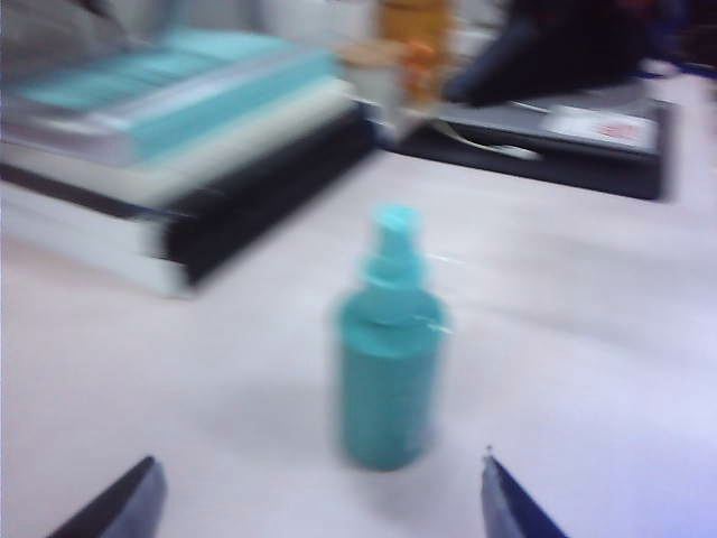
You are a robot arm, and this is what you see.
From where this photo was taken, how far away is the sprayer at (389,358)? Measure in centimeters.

17.8cm

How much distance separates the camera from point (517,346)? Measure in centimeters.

28.8cm

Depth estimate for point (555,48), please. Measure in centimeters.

23.7cm

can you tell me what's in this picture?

a blurry view of a pale tabletop with a teal bottle standing between two gripper tips, a stack of flat things on the left, and a flat dark object at the back right.

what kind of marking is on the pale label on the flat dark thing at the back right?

it has a blurry red mark on it.

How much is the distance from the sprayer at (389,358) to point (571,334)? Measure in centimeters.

16.4cm

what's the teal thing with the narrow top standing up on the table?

a small spray bottle

